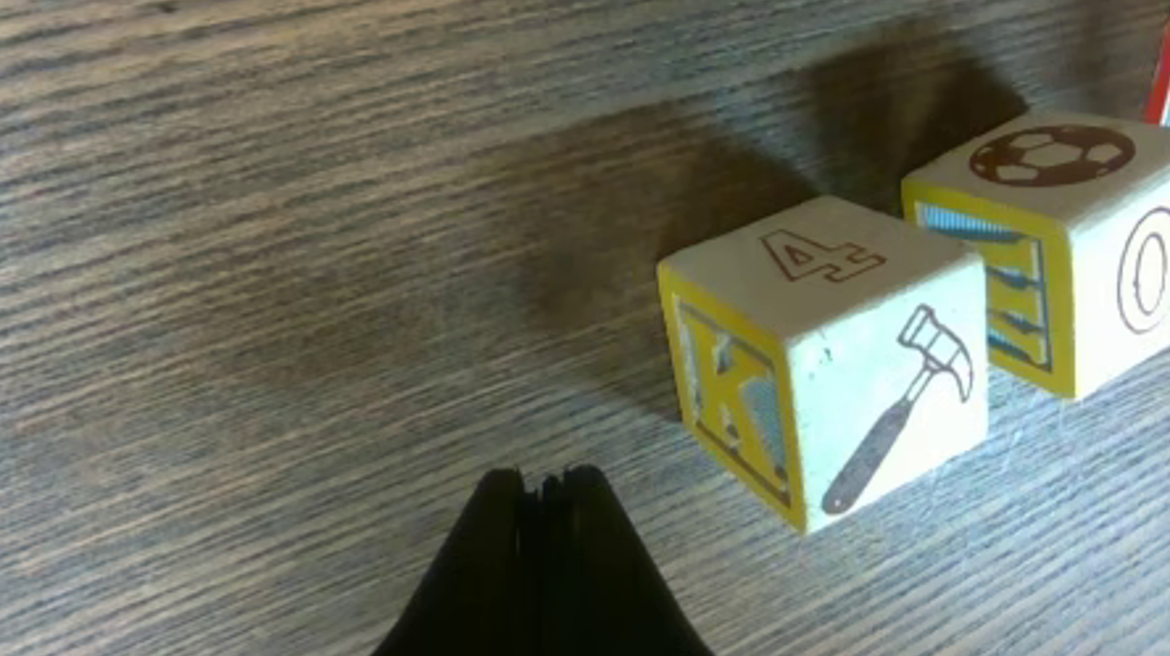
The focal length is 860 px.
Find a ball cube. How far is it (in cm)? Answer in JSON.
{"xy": [1073, 248], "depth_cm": 11.0}
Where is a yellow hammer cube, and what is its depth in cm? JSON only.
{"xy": [826, 362], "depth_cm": 9.9}
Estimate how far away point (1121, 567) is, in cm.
19.1
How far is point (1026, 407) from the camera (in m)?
0.163
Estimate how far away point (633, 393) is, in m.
0.126
